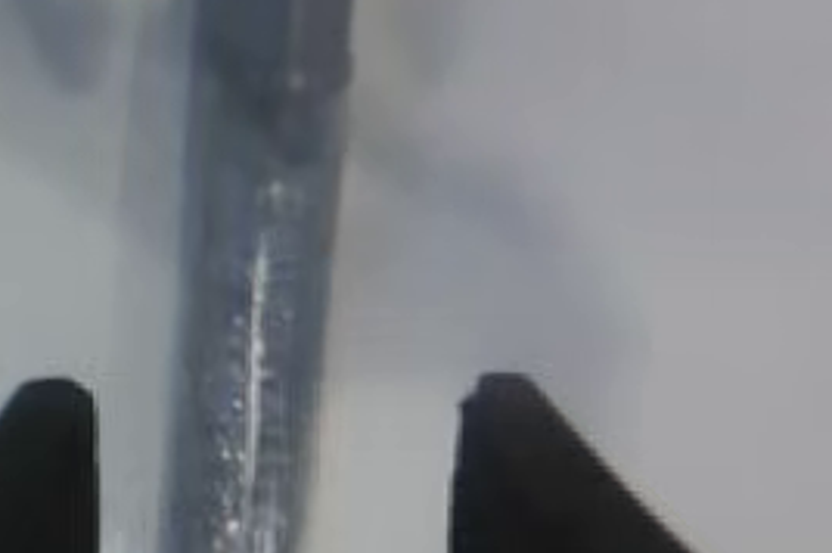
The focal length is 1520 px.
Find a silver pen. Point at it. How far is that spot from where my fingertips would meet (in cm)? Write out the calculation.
Where the fingertips would meet: pixel (276, 482), depth ≈ 12.0 cm
Silver pen: pixel (262, 417), depth ≈ 15.2 cm
Forward = object depth − fingertip depth = 15.2 − 12.0 = 3.2 cm
Right of the fingertips ≈ -0.1 cm
Down from the fingertips ≈ 0.2 cm
Total distance = √(forward² + right² + down²) = √(3.2² + (-0.1)² + 0.2²) = 3.2 cm
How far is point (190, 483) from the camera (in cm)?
15.6
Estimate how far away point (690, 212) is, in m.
0.153
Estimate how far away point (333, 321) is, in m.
0.157
